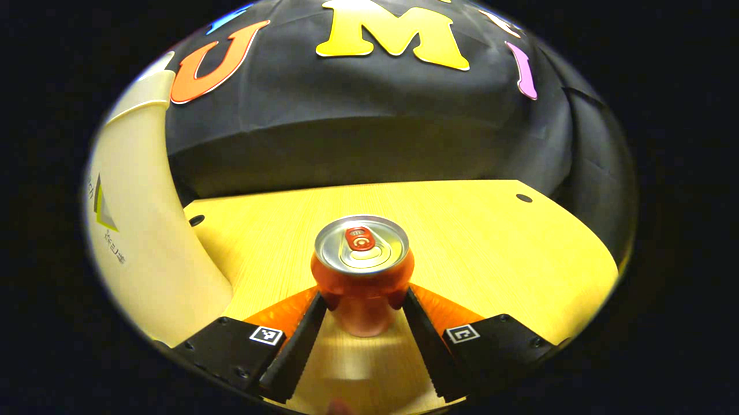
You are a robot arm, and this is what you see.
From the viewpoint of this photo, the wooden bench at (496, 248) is twenty-three centimetres away.
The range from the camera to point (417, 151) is thirty-nine centimetres.
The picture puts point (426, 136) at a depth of thirty-six centimetres.
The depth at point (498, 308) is fourteen centimetres.
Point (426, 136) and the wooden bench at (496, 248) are twenty-nine centimetres apart.
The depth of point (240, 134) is twenty-eight centimetres.
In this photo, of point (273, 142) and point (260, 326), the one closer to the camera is point (260, 326).
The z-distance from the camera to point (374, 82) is twenty-seven centimetres.
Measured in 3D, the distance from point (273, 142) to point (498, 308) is forty-seven centimetres.
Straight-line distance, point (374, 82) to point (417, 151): twenty centimetres.
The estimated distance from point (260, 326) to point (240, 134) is thirty-nine centimetres.
